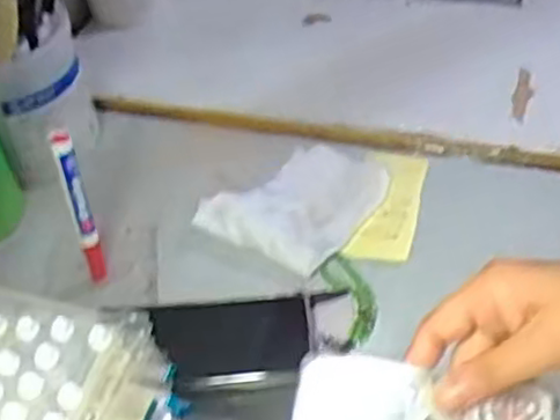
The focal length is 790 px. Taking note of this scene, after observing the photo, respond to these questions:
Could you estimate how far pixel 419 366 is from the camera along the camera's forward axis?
0.385 metres

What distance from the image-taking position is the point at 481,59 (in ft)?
2.852

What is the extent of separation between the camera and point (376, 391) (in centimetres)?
37.9

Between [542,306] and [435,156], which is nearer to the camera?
[542,306]

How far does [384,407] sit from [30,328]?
213mm

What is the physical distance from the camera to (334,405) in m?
0.379

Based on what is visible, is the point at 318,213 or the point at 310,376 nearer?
the point at 310,376

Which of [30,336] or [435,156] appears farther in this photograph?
[435,156]

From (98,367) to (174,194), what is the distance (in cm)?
28.8

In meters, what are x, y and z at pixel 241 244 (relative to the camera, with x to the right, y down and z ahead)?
(-0.033, 0.029, 0.666)

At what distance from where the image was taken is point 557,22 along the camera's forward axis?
34.96 inches

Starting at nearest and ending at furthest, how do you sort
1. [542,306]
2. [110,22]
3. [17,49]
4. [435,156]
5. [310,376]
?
[542,306] < [310,376] < [17,49] < [435,156] < [110,22]

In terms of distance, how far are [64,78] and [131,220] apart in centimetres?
13.6

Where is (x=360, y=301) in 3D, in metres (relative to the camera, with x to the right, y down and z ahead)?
(0.064, 0.073, 0.622)

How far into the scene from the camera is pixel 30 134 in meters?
0.733

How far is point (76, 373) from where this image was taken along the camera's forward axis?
0.444 metres

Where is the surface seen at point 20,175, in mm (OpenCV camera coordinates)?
(-238, -31, 737)

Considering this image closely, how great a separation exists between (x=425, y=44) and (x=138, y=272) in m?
0.436

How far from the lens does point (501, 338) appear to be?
37.4 cm

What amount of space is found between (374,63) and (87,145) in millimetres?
345

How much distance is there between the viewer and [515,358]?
349 mm

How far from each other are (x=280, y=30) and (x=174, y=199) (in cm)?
30.9

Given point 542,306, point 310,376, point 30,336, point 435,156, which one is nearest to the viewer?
point 542,306
